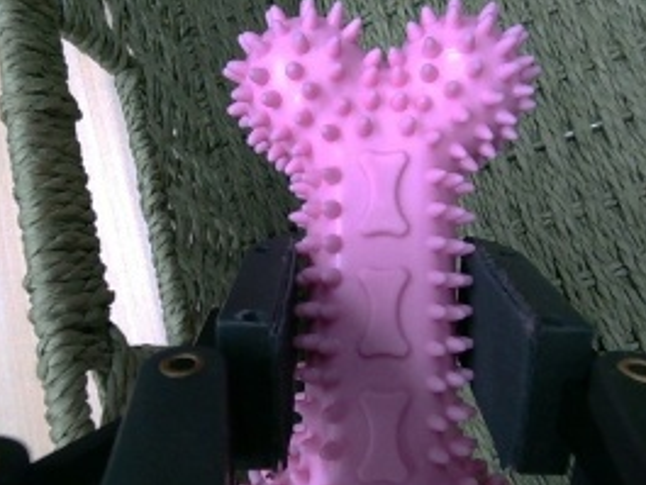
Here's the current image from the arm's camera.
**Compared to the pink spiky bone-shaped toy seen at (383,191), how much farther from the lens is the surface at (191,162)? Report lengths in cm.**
About 10.3 centimetres

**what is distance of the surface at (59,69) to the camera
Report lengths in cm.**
About 11.4 centimetres

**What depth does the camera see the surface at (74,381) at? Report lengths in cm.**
About 8.5 centimetres

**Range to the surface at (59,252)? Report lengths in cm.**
About 9.7 centimetres

